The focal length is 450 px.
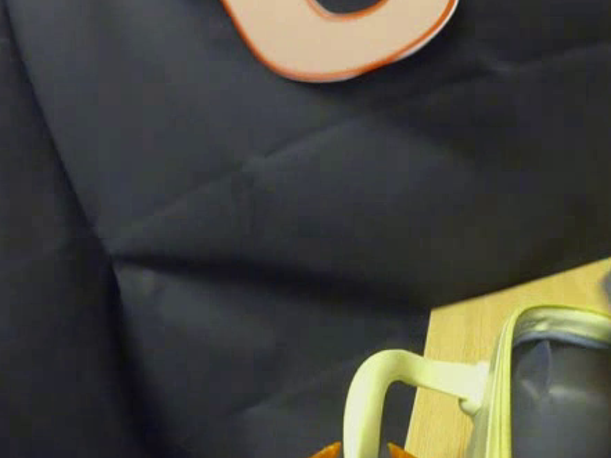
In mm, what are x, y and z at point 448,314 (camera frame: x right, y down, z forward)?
(216, 148, 638)

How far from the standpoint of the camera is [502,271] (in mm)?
610

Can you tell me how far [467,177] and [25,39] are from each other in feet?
2.63

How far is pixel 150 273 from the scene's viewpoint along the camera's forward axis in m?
0.69

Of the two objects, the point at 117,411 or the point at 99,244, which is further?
the point at 99,244

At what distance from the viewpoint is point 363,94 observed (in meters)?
0.55

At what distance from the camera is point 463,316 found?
61.2 centimetres

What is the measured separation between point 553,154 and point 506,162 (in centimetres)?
6.6

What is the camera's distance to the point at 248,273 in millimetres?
686

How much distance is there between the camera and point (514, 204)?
1.822 feet

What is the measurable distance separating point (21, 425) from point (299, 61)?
64.2 centimetres

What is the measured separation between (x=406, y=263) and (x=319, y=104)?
0.943 feet

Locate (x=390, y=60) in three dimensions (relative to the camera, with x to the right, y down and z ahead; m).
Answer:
(0.099, -0.241, 0.511)

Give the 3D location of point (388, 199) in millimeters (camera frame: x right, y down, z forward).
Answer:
(114, -46, 602)

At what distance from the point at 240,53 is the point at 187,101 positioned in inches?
4.38

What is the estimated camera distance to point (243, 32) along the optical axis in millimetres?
546

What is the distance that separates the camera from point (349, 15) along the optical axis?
49.8cm

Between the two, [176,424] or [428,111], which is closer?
[428,111]

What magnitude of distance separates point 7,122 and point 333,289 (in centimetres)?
62.7

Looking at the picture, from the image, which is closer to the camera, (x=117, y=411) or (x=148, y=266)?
(x=117, y=411)

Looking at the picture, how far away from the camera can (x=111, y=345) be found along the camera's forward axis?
0.62 meters
